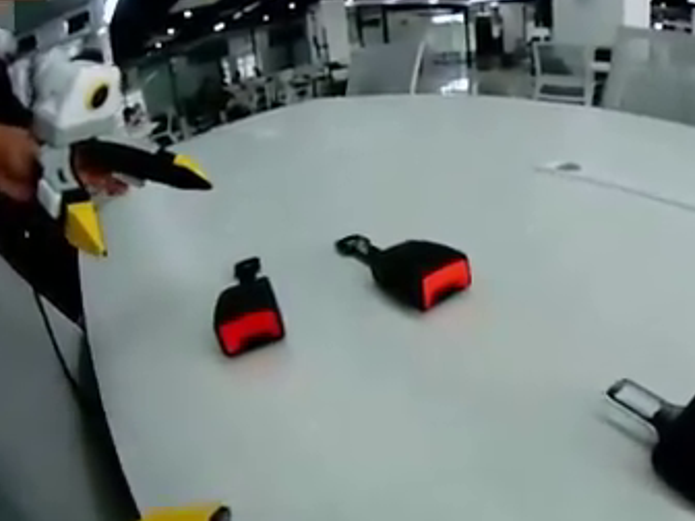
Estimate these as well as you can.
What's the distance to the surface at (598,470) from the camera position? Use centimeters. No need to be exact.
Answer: It's roughly 16 cm from the lens.
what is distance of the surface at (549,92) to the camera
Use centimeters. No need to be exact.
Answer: Roughly 276 cm.
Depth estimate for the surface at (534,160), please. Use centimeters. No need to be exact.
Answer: Its depth is about 60 cm.
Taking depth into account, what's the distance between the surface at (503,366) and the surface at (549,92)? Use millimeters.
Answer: It's about 3125 mm.
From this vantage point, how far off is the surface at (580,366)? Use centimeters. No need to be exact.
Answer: The depth is 22 cm.
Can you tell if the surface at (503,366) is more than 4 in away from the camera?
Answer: Yes
